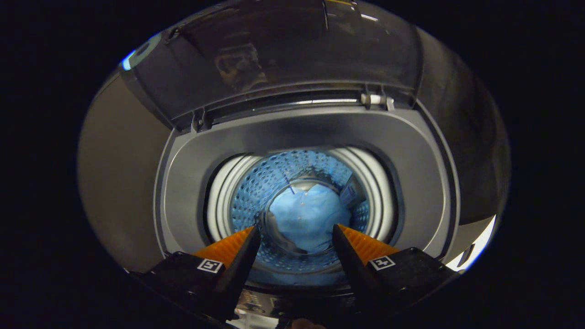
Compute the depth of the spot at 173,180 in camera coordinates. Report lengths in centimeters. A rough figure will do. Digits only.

16

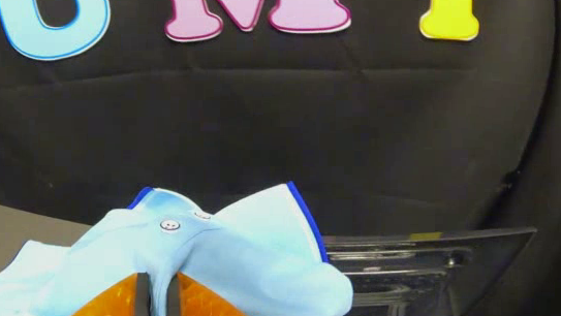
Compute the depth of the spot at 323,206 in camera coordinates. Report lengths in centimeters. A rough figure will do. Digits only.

88

